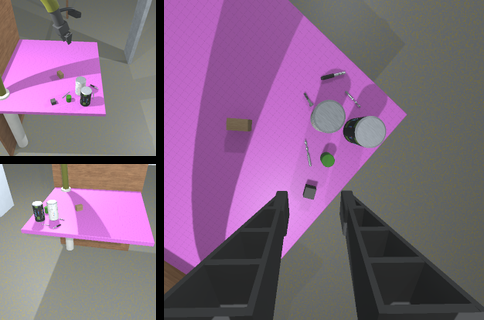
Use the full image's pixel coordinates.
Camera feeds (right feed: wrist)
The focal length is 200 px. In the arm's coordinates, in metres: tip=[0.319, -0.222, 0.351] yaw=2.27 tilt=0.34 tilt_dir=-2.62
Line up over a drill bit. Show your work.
Drill bit: at (308, 154)
Spot straight below the gripper: (304, 144)
Error right in the image ≈ 0.009 m
Error up in the image ≈ -0.025 m
Image right, in the arm's axes = (cos(yaw), sin(yaw)) = (cos(2.27), sin(2.27)) = (-0.644, 0.765)
Image up, in the arm's axes = (-sin(yaw), cos(yaw)) = (-0.765, -0.644)
Move = error right * image right + error up * image up = 0.009 * (-0.644, 0.765) + (-0.025) * (-0.765, -0.644) = (0.013, 0.023) m
New position = tip + move = (0.319, -0.222) + (0.013, 0.023) = (0.332, -0.199) m
Distance to move = sqrt(0.013^2 + 0.023^2) = 0.026 m
Lined up before the move (within 0.02 m)? 0.026 >= 0.02, so no
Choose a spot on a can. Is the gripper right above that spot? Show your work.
Can: at (328, 117)
Spot straight below the gripper: (304, 144)
Error right in the image ≈ 0.047 m
Error up in the image ≈ 0.065 m
Image right, in the arm's axes = (cos(yaw), sin(yaw)) = (cos(2.27), sin(2.27)) = (-0.644, 0.765)
Image up, in the arm's axes = (-sin(yaw), cos(yaw)) = (-0.765, -0.644)
Move = error right * image right + error up * image up = 0.047 * (-0.644, 0.765) + 0.065 * (-0.765, -0.644) = (-0.080, -0.006) m
New position = tip + move = (0.319, -0.222) + (-0.080, -0.006) = (0.239, -0.228) m
Distance to move = sqrt((-0.080)^2 + (-0.006)^2) = 0.080 m
Lined up (within 0.02 m)? 0.080 >= 0.02, so no
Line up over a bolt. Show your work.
Bolt: at (308, 100)
Spot straight below the gripper: (304, 144)
Error right in the image ≈ 0.013 m
Error up in the image ≈ 0.110 m
Image right, in the arm's axes = (cos(yaw), sin(yaw)) = (cos(2.27), sin(2.27)) = (-0.644, 0.765)
Image up, in the arm's axes = (-sin(yaw), cos(yaw)) = (-0.765, -0.644)
Move = error right * image right + error up * image up = 0.013 * (-0.644, 0.765) + 0.110 * (-0.765, -0.644) = (-0.093, -0.061) m
New position = tip + move = (0.319, -0.222) + (-0.093, -0.061) = (0.226, -0.283) m
Distance to move = sqrt((-0.093)^2 + (-0.061)^2) = 0.111 m
Lined up before the move (within 0.02 m)? 0.111 >= 0.02, so no
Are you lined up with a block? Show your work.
Block: at (309, 192)
Spot straight below the gripper: (304, 144)
Error right in the image ≈ 0.012 m
Error up in the image ≈ -0.120 m
Image right, in the arm's axes = (cos(yaw), sin(yaw)) = (cos(2.27), sin(2.27)) = (-0.644, 0.765)
Image up, in the arm's axes = (-sin(yaw), cos(yaw)) = (-0.765, -0.644)
Move = error right * image right + error up * image up = 0.012 * (-0.644, 0.765) + (-0.120) * (-0.765, -0.644) = (0.084, 0.086) m
New position = tip + move = (0.319, -0.222) + (0.084, 0.086) = (0.403, -0.136) m
Distance to move = sqrt(0.084^2 + 0.086^2) = 0.120 m
Lined up (within 0.02 m)? 0.120 >= 0.02, so no
